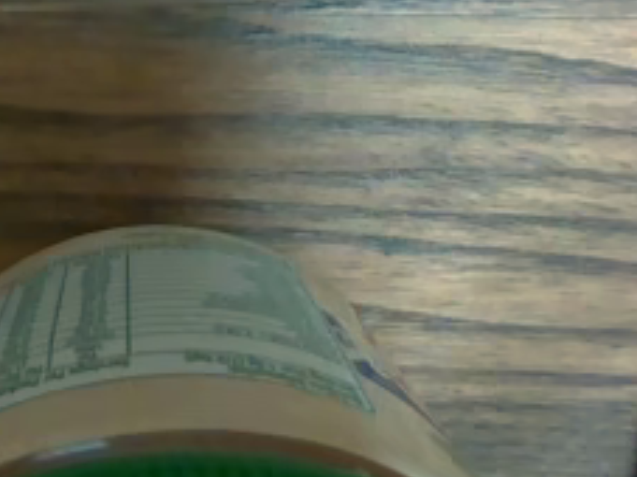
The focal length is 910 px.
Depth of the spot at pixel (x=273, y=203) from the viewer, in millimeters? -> 120 millimetres
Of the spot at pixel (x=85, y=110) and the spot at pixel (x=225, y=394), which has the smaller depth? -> the spot at pixel (x=225, y=394)
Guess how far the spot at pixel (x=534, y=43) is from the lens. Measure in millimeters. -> 122 millimetres
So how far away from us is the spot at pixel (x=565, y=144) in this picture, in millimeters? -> 126 millimetres
